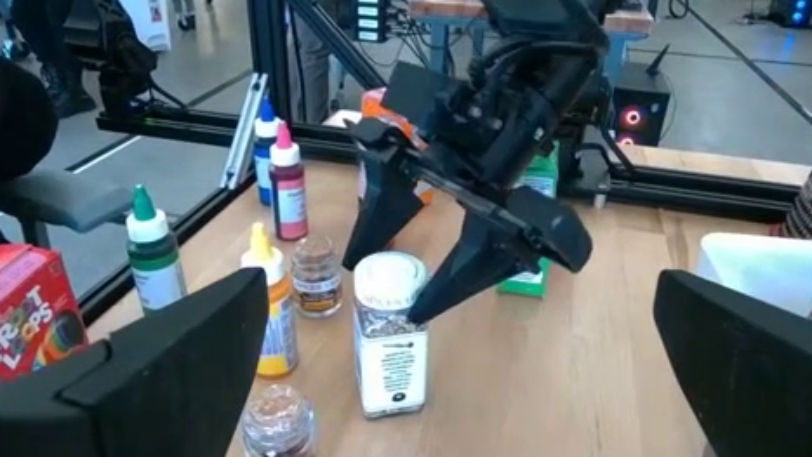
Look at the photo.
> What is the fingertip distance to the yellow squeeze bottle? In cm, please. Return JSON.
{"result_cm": 32.5}
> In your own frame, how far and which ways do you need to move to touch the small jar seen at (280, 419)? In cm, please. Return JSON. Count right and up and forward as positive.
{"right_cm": -8.4, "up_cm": -16.5, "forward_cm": 14.9}
